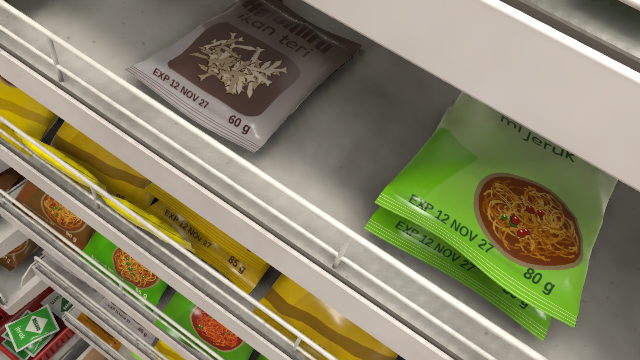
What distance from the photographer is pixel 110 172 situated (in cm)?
46.1

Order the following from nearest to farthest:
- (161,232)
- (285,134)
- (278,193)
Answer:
(278,193), (285,134), (161,232)

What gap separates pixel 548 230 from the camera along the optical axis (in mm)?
271

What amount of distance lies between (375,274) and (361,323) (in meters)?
0.033

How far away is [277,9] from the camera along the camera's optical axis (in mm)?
420

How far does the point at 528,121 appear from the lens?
0.158 metres

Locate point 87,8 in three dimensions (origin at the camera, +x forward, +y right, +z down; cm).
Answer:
(39.1, -18.3, -13.5)

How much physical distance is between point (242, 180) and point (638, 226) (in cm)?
29.3

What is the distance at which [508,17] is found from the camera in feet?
0.461

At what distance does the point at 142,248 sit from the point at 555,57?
400 millimetres

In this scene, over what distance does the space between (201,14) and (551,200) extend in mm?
304

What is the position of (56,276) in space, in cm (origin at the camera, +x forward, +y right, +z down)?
(80.3, -42.6, 15.6)

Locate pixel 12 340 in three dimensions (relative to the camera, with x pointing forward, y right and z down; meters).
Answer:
(1.136, -0.703, 0.367)

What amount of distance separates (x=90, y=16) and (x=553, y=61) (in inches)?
14.10

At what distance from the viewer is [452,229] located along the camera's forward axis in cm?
27.5

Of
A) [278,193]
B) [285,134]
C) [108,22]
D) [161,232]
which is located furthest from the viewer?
[161,232]

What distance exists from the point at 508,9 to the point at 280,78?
0.232 meters

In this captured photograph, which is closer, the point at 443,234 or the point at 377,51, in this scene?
the point at 443,234

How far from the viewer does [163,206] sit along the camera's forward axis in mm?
460

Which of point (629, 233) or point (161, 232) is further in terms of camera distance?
point (161, 232)

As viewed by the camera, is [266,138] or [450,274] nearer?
[450,274]

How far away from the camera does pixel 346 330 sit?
1.330 feet

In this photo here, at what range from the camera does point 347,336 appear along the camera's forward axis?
1.331 feet
